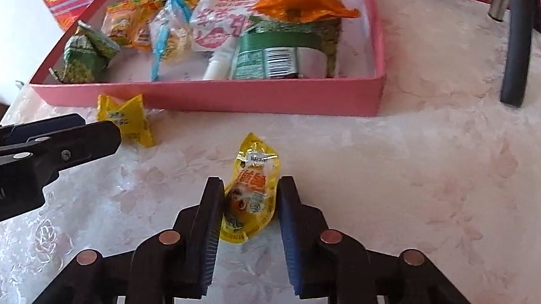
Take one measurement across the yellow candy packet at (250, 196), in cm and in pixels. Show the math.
Real span ≈ 4.6 cm
Opposite edges: (245, 241), (258, 137)
Span in pixels = √((258 - 245)² + (241 - 137)²) = 105 px
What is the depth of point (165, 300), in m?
0.052
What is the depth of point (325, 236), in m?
0.076
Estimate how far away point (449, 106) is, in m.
0.134
